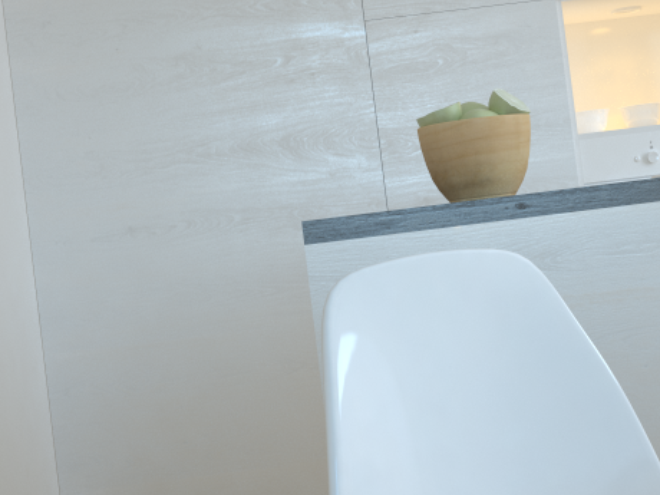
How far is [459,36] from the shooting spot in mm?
3911

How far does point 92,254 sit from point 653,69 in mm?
2075

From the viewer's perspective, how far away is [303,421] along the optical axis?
3.94 m

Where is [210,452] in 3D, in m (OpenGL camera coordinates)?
(-0.37, -0.63, -3.94)

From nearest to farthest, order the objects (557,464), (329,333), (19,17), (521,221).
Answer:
(329,333) → (557,464) → (521,221) → (19,17)

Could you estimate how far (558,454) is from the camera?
4.15ft

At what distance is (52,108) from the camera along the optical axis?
3.92 metres

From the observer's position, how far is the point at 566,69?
393 centimetres

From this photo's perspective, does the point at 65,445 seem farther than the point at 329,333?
Yes

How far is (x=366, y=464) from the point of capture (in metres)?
1.15

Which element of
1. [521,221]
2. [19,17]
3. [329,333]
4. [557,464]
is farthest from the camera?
[19,17]

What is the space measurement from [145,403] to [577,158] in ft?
5.04

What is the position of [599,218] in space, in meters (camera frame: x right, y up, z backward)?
(0.45, 0.05, -2.12)

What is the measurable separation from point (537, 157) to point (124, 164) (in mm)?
1277

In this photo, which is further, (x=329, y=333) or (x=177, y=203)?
(x=177, y=203)

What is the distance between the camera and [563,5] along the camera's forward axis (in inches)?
158

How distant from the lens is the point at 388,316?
122 cm

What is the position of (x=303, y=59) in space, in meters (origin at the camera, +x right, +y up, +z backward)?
(-0.08, 0.58, -3.91)

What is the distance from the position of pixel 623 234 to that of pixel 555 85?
187 cm

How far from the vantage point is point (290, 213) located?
392 centimetres

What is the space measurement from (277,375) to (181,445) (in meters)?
0.36

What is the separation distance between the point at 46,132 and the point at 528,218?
2186 mm

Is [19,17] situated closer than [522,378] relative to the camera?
No
